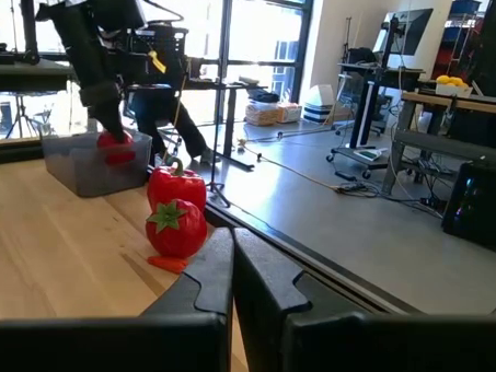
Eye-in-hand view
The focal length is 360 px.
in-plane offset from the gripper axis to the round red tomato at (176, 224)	Left by 4.1 centimeters, then down by 12.2 centimeters
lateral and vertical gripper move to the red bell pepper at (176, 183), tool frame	Left by 4.6 centimeters, then down by 10.1 centimeters
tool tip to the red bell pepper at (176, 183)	34.1 centimeters
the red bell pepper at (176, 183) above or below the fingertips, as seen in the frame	Above
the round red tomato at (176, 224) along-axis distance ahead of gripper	25.0 centimeters
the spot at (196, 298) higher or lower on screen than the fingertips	Lower
